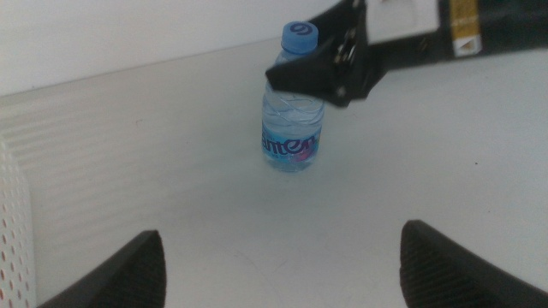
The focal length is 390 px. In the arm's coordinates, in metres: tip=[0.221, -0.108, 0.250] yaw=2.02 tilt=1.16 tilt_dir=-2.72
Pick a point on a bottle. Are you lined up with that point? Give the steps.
Bottle: at (292, 109)
Going straight down, the gripper lands: below the picture
Offset right in the picture: about 0.022 m
Offset up in the picture: about 0.232 m
Picture right, in the arm's axes = (cos(yaw), sin(yaw)) = (cos(2.02), sin(2.02)) = (-0.434, 0.901)
Picture up, in the arm's axes = (-sin(yaw), cos(yaw)) = (-0.901, -0.434)
Move = offset right * picture right + offset up * picture up = 0.022 * (-0.434, 0.901) + 0.232 * (-0.901, -0.434) = (-0.219, -0.081) m
Target = tip + move = (0.221, -0.108) + (-0.219, -0.081) = (0.002, -0.189) m
Distance to move = sqrt((-0.219)^2 + (-0.081)^2) = 0.233 m
Lined up (within 0.02 m)? 0.233 >= 0.02, so no
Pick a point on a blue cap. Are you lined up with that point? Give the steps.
Blue cap: at (300, 37)
Going straight down, the gripper lands: below the picture
Offset right in the picture: about 0.025 m
Offset up in the picture: about 0.245 m
Picture right, in the arm's axes = (cos(yaw), sin(yaw)) = (cos(2.02), sin(2.02)) = (-0.434, 0.901)
Picture up, in the arm's axes = (-sin(yaw), cos(yaw)) = (-0.901, -0.434)
Move = offset right * picture right + offset up * picture up = 0.025 * (-0.434, 0.901) + 0.245 * (-0.901, -0.434) = (-0.232, -0.084) m
Target = tip + move = (0.221, -0.108) + (-0.232, -0.084) = (-0.011, -0.192) m
Distance to move = sqrt((-0.232)^2 + (-0.084)^2) = 0.247 m
Lined up (within 0.02 m)? 0.247 >= 0.02, so no
